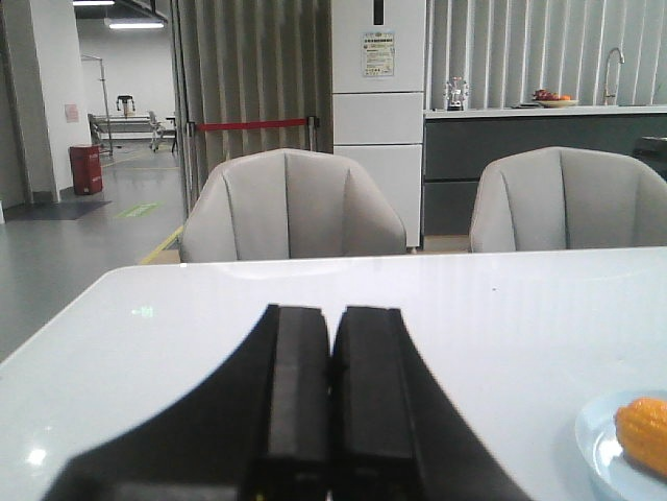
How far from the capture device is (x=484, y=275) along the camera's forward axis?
0.817 m

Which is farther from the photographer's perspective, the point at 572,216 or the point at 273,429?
the point at 572,216

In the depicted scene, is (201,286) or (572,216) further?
(572,216)

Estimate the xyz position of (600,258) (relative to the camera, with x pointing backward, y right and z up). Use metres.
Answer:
(-0.882, 0.456, -0.053)

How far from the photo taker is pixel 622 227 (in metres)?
1.080

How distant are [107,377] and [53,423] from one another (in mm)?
81

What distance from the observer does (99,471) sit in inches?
2.44

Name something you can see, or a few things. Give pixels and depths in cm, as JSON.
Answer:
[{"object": "corn", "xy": [644, 434], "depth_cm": 38.1}]

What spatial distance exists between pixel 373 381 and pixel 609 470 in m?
0.391

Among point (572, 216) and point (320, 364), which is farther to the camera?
point (572, 216)

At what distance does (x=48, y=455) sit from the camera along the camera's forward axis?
0.422 metres

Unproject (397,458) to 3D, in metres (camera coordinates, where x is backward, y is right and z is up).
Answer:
(-0.070, 0.009, -0.031)

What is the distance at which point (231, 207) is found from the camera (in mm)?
1136

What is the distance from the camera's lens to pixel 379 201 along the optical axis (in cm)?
114.3

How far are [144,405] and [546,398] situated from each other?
0.380 m

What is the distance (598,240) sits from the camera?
3.600ft

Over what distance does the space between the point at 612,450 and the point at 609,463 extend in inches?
0.76

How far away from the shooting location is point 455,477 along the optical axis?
0.067 m
